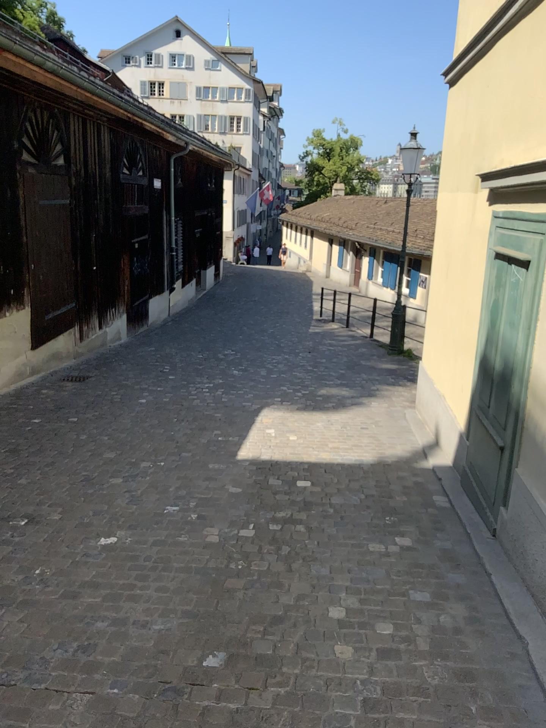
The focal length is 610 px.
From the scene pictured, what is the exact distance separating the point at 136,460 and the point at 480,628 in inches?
121

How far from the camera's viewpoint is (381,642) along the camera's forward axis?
2551 mm

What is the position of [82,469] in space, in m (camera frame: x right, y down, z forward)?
(-1.49, 0.84, 4.74)

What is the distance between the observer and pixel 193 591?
295 centimetres

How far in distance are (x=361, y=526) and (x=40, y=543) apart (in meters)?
1.91

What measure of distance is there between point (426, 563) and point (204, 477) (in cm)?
192

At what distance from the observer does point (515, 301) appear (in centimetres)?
348

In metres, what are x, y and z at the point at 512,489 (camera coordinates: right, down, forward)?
(1.27, 0.68, 3.24)

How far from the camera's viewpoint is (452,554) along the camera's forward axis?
3369mm

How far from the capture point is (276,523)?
12.5 ft

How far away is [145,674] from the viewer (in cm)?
233

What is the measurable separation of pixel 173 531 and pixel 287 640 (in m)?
1.28

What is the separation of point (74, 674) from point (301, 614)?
991 millimetres

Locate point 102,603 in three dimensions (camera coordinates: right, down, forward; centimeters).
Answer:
(-80, 113, 284)

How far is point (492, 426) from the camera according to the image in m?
3.73

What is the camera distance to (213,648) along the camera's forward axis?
2.50 metres

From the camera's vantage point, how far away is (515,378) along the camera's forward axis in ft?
11.0
